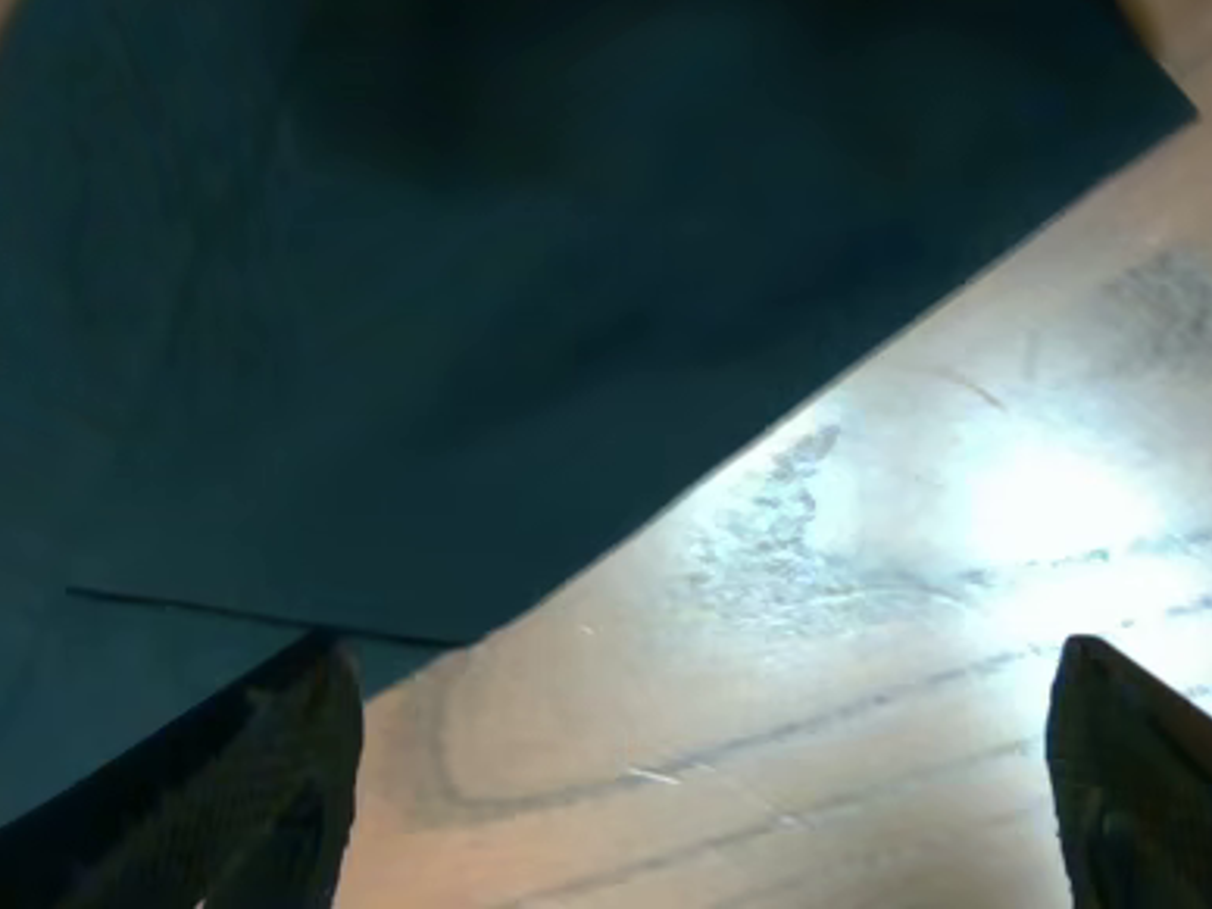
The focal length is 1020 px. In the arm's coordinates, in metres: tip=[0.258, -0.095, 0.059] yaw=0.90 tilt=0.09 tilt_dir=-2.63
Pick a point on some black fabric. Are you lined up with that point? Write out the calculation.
Black fabric: pixel (532, 95)
Going straight down, the gripper lands at: (746, 387)
Offset right in the picture ~ -0.031 m
Offset up in the picture ~ 0.046 m
Picture right, in the arm's axes = (cos(yaw), sin(yaw)) = (cos(0.90), sin(0.90)) = (0.622, 0.783)
Picture up, in the arm's axes = (-sin(yaw), cos(yaw)) = (-0.783, 0.622)
Move = offset right * picture right + offset up * picture up = -0.031 * (0.622, 0.783) + 0.046 * (-0.783, 0.622) = (-0.055, 0.004) m
Target = tip + move = (0.258, -0.095) + (-0.055, 0.004) = (0.203, -0.091) m
Distance to move = sqrt((-0.055)**2 + 0.004**2) = 0.055 m
Lined up (within 0.02 m)? 0.055 >= 0.02, so no
